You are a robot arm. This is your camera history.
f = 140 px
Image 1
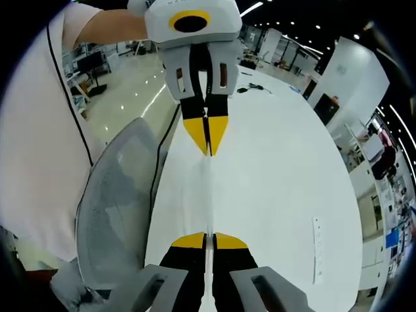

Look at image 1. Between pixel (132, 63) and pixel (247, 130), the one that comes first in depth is pixel (247, 130).
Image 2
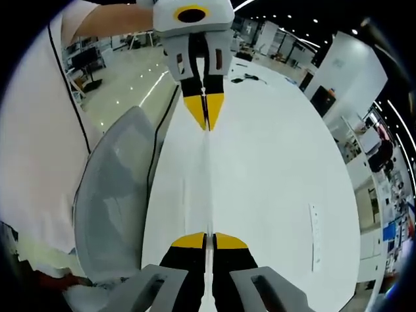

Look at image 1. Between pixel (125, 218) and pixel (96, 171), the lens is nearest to pixel (96, 171).
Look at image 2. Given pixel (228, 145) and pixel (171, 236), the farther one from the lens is pixel (228, 145).
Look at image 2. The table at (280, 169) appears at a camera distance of 49 centimetres.
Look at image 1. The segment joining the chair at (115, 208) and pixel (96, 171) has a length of 10 centimetres.
